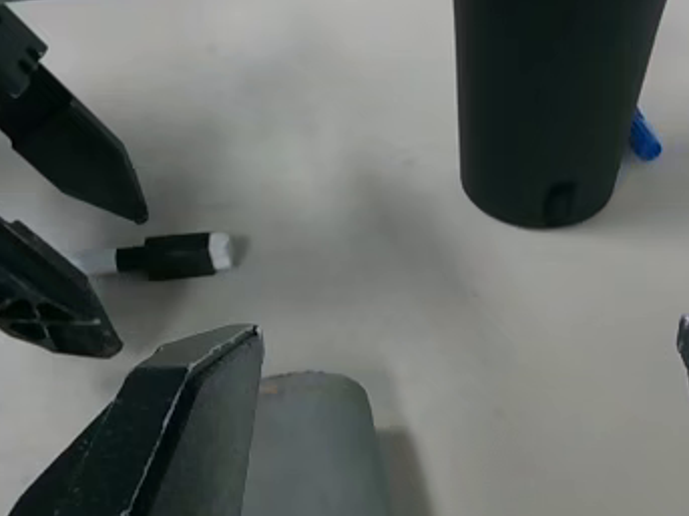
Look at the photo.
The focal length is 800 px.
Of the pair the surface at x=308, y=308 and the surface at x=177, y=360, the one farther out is the surface at x=308, y=308.
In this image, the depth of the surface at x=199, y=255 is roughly 10 inches.
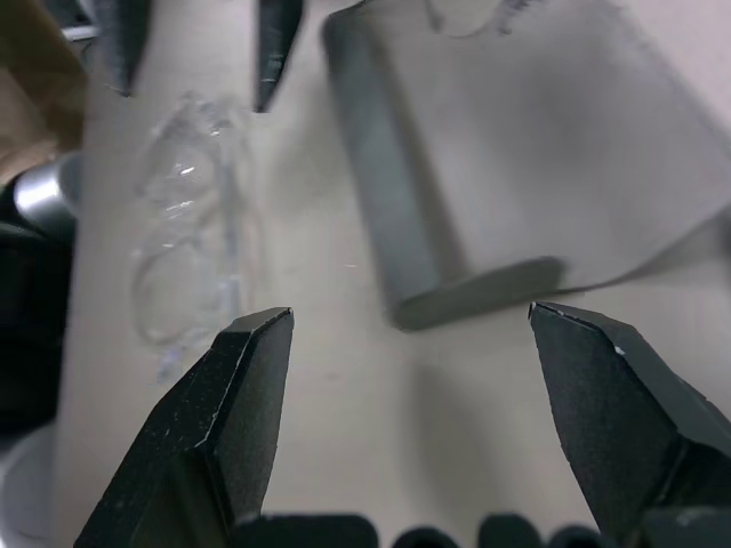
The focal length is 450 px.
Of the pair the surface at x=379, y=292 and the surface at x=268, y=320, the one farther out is the surface at x=379, y=292.
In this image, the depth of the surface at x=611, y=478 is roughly 3 inches.
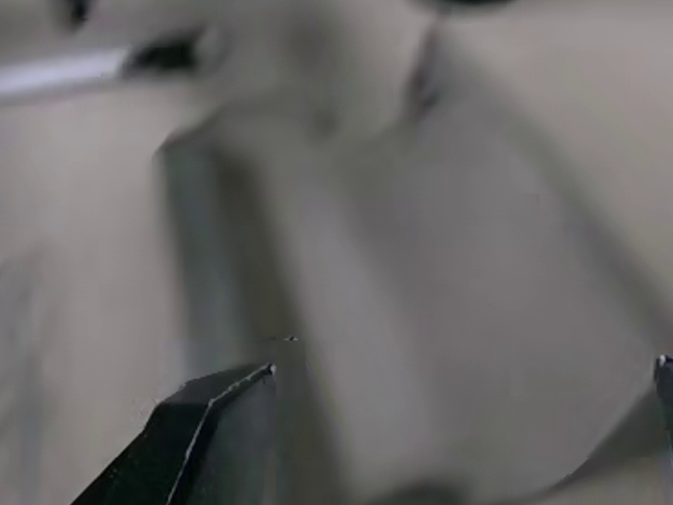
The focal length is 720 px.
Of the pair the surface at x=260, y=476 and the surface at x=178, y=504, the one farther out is the surface at x=260, y=476.
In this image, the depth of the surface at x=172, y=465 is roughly 3 inches.
